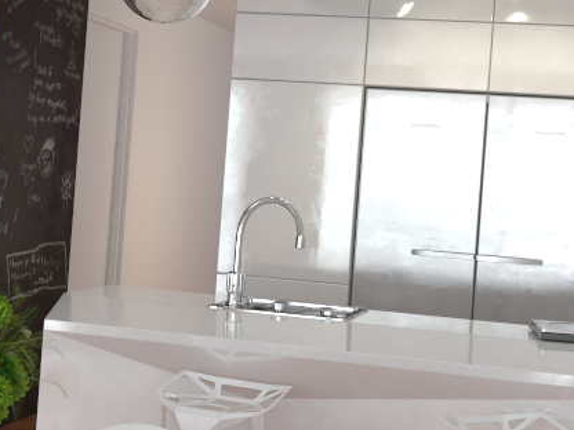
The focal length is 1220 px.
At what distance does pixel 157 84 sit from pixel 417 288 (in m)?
3.19

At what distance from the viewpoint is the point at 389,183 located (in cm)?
555

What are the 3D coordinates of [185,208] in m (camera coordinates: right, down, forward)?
(-0.73, -0.05, 8.88)

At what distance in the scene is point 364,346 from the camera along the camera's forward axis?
373cm

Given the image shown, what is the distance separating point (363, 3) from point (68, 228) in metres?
2.31

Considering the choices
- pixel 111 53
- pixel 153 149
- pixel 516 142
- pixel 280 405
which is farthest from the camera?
pixel 153 149

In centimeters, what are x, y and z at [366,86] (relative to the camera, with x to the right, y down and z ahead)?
(36, -59, 559)

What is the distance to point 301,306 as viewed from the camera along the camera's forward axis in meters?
4.64

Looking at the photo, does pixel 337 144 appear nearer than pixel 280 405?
No

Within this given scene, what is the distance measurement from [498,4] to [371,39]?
0.59 meters

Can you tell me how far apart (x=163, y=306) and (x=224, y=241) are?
59.8 inches

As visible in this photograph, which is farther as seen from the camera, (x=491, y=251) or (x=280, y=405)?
(x=491, y=251)

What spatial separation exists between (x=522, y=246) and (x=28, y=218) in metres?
2.58

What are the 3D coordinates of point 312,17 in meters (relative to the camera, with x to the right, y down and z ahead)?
(0.12, -0.91, 5.62)

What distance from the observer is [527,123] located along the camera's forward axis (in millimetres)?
5404

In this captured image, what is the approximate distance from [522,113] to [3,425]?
10.0 ft

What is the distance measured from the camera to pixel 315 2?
5616 mm

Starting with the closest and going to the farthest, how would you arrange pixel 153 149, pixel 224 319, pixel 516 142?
1. pixel 224 319
2. pixel 516 142
3. pixel 153 149

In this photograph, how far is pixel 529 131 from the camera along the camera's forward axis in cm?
540

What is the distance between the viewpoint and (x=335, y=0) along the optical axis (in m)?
5.59

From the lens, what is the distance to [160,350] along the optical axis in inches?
150

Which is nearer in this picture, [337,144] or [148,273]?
[337,144]

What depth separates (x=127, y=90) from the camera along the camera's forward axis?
25.3ft
